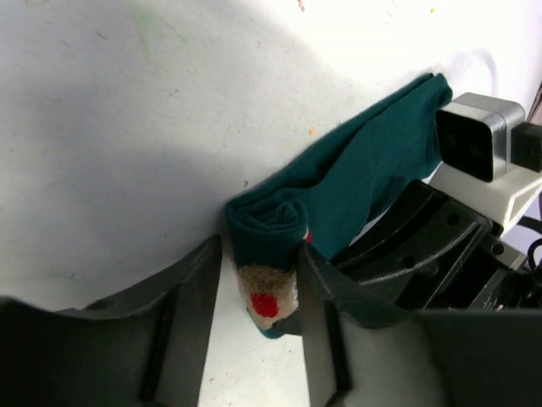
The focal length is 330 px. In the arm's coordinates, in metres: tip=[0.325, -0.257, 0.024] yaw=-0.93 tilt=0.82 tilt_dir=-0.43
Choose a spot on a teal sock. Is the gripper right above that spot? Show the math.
Teal sock: pixel (349, 177)
Spot straight below the gripper: (256, 245)
Error right in the image ~ 0.074 m
Error up in the image ~ 0.009 m
Image right, in the arm's axes = (cos(yaw), sin(yaw)) = (cos(-0.93), sin(-0.93)) = (0.598, -0.802)
Image up, in the arm's axes = (-sin(yaw), cos(yaw)) = (0.802, 0.598)
Move = error right * image right + error up * image up = 0.074 * (0.598, -0.802) + 0.009 * (0.802, 0.598) = (0.051, -0.054) m
Goal = tip + move = (0.325, -0.257) + (0.051, -0.054) = (0.376, -0.311) m
Length of the move = sqrt(0.051**2 + (-0.054)**2) = 0.074 m
Lined up (within 0.02 m)? 0.074 >= 0.02, so no
